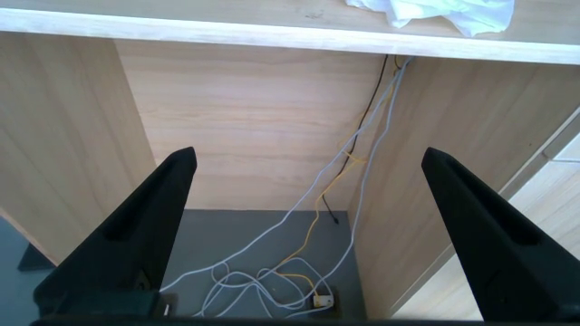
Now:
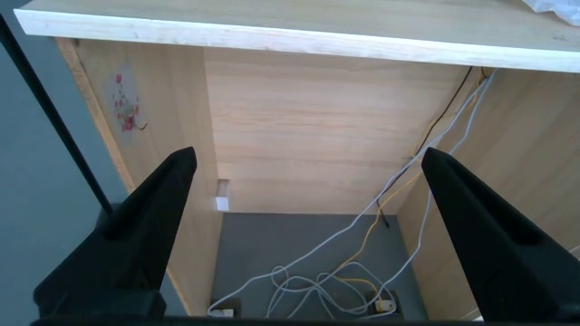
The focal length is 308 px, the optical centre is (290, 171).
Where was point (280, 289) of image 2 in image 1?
[218, 284]
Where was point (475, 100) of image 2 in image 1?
[394, 93]
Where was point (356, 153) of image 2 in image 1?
[292, 148]
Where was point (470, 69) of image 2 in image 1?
[386, 60]
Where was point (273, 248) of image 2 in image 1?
[217, 243]
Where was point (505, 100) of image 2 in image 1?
[415, 92]
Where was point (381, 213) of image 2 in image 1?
[328, 209]
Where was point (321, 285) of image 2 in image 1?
[260, 281]
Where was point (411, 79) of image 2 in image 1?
[330, 72]
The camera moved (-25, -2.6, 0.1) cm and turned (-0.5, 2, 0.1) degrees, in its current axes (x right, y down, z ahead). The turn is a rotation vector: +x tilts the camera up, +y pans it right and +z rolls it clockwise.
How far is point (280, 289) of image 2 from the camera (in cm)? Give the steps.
In image 1: (218, 284)
Lens distortion: small
With the camera's turn undone = (218, 284) rotated by (0.5, -2, -0.1) degrees = (207, 282)
Disparity in x = 207 - 280 = -73 px
Pixels from centre = 207 - 290 = -83 px
Depth = (focal length * move right - pixels from centre * move ahead) / disparity = (308 * (-25) - (-83) * 0.1) / (-73) = (-7700 - (-8.3)) / (-73) = -7691.7 / (-73) = 105.4 cm
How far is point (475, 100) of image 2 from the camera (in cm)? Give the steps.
In image 1: (394, 93)
Lens distortion: small
With the camera's turn undone = (394, 93) rotated by (0.5, -2, -0.1) degrees = (382, 91)
Disparity in x = 382 - 475 = -93 px
Pixels from centre = 382 - 290 = 92 px
Depth = (focal length * move right - pixels from centre * move ahead) / disparity = (308 * (-25) - 92 * 0.1) / (-93) = (-7700 - 9.2) / (-93) = -7709.2 / (-93) = 82.9 cm
